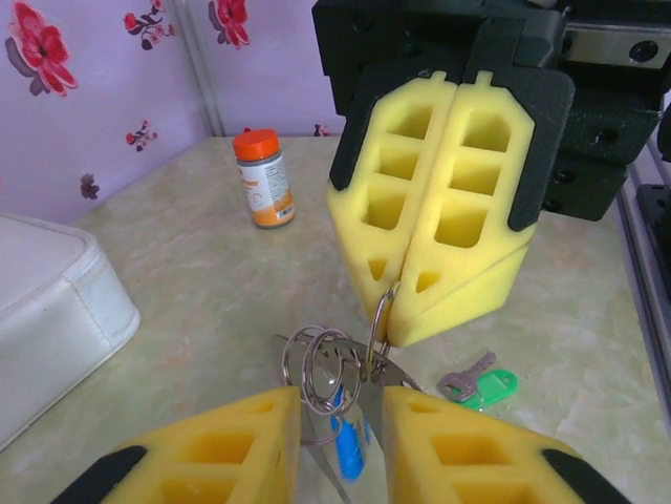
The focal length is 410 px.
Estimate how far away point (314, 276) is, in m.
0.42
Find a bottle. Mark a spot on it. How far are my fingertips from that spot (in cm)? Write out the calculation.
Where the fingertips would meet: at (340, 380), depth ~ 9.5 cm
Bottle: at (259, 160), depth ~ 45.8 cm
Forward = object depth - fingertip depth = 45.8 - 9.5 = 36.3 cm
Right of the fingertips ~ -8.6 cm
Down from the fingertips ~ -13.1 cm
Straight-line distance = sqrt(forward**2 + right**2 + down**2) = sqrt(36.3**2 + (-8.6)**2 + (-13.1)**2) = 39.5 cm
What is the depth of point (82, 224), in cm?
59.8
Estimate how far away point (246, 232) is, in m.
0.51
